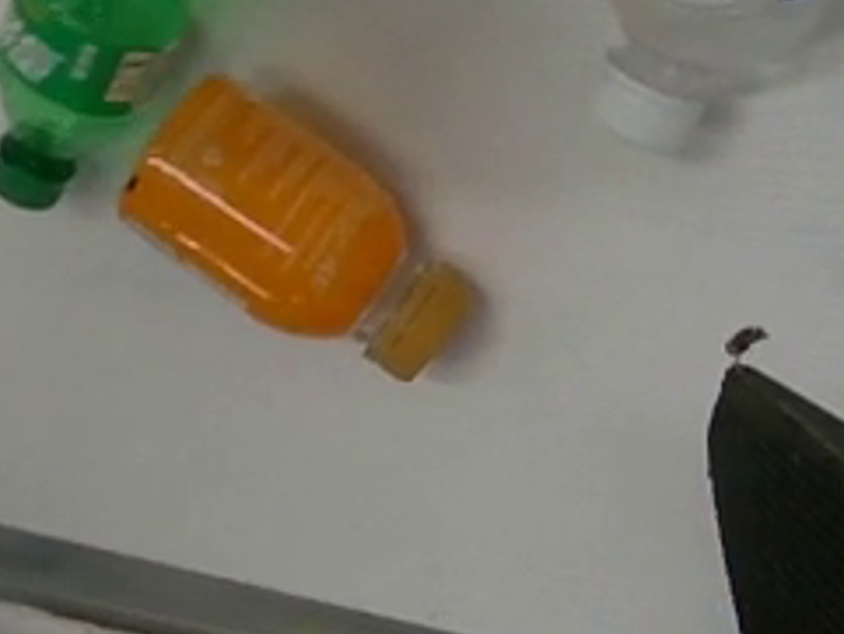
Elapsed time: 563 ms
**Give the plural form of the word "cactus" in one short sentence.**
The plural of "cactus" is "cacti" or "cactuses".

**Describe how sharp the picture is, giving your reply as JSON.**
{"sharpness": "soft and somewhat blurry"}

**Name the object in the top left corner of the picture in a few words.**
A green bottle

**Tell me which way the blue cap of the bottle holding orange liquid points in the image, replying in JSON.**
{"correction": "the cap is yellow-orange, not blue", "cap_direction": "lower right"}

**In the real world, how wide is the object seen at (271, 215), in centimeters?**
6.6 cm

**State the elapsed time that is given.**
The elapsed time is 563 ms.

